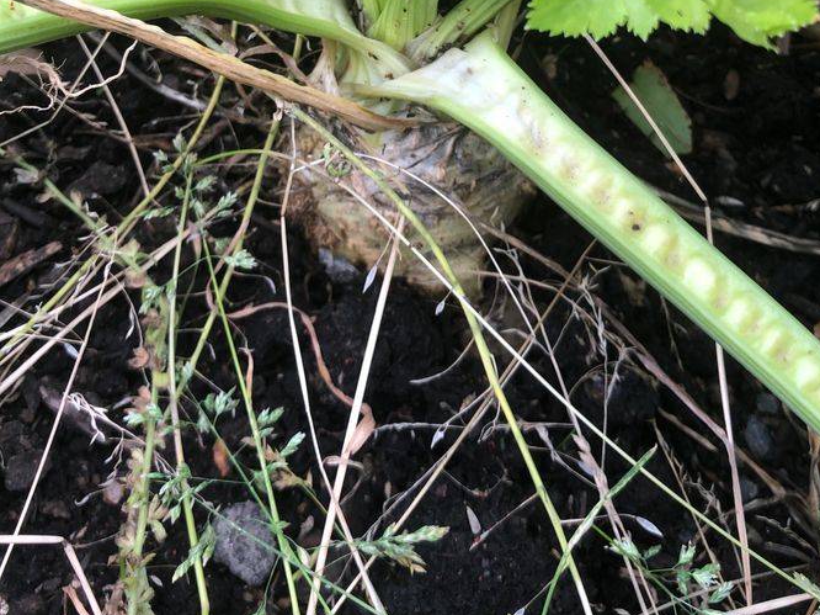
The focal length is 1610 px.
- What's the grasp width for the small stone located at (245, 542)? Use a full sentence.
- The width of the small stone located at (245, 542) is 0.020 m.
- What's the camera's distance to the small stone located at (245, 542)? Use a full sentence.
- The small stone located at (245, 542) appears at a camera distance of 0.509 m.
